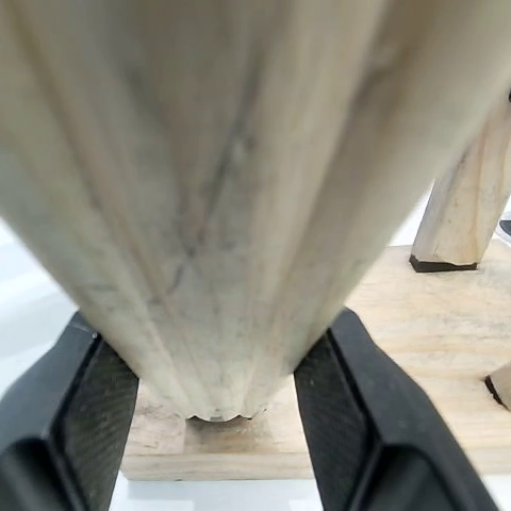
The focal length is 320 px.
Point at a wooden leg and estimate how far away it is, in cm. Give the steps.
Pixel: (470, 197)
Endpoints: (436, 270), (509, 104)
Size in pixels = √((509 − 436)² + (270 − 104)²) = 181 px
Actual size ≈ 9.8 cm
Distance from the camera = focal length × actual size ÷ size in pixels = 320 × 9.8 ÷ 181 = 17.3 cm
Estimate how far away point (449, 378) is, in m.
0.150
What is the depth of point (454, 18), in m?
0.030
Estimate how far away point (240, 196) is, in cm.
3.8
